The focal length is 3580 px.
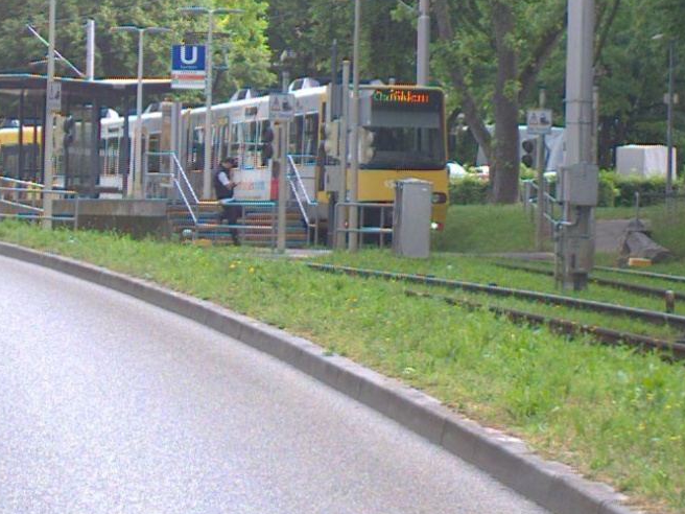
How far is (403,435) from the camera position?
18.0m

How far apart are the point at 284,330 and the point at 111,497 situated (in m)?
10.6

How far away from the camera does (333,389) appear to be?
2099 cm

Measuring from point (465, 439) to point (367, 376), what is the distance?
3.82 metres

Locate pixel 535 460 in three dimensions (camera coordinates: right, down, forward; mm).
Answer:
(819, 858, 15321)

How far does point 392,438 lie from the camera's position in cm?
1779

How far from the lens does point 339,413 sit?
63.2 ft

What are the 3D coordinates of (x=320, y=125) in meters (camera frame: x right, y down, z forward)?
(-0.40, -2.27, 62.70)

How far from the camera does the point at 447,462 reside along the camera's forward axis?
16.4 meters

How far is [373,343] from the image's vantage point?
2331 centimetres

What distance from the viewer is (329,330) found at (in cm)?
2493

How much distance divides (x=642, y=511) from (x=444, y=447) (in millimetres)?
4047

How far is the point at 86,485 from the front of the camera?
1536 cm

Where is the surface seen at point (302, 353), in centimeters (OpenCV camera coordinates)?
(-27, 65, 2432)

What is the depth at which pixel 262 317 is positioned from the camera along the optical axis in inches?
1055
